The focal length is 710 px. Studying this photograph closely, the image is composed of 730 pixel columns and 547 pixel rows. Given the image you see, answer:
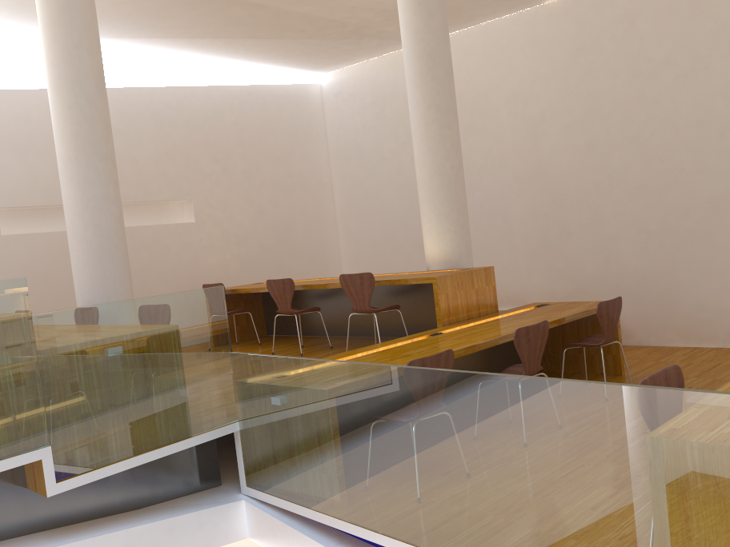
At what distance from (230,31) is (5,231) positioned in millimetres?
2981

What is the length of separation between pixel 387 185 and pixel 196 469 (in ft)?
18.3

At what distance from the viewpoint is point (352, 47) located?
8273 mm

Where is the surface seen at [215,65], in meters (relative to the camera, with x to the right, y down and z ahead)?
(-1.78, -2.49, 8.48)

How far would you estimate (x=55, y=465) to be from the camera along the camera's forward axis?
3.17 meters

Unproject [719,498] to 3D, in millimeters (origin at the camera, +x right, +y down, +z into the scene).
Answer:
(994, 631, 2003)

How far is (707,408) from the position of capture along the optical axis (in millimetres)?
2001

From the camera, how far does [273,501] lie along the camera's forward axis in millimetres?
3791

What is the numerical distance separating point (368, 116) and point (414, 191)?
1208mm

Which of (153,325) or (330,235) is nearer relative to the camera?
(153,325)

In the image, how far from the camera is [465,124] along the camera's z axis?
26.4ft

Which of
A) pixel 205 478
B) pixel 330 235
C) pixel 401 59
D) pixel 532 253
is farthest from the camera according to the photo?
pixel 330 235

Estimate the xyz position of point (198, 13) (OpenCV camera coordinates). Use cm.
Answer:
(-155, -243, 664)

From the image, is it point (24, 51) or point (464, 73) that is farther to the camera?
point (464, 73)

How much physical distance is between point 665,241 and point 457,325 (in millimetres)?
2580

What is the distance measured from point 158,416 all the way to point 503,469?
1.86 meters

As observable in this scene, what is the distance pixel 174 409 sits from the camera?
367 centimetres

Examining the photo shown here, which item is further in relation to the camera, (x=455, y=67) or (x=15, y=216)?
(x=455, y=67)

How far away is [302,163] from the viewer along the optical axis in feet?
30.5

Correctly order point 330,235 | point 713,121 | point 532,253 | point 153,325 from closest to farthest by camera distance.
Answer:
point 153,325, point 713,121, point 532,253, point 330,235

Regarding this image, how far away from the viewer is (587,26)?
6964 millimetres

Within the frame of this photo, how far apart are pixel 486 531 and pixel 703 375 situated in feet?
11.5

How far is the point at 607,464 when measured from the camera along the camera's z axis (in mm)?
2257
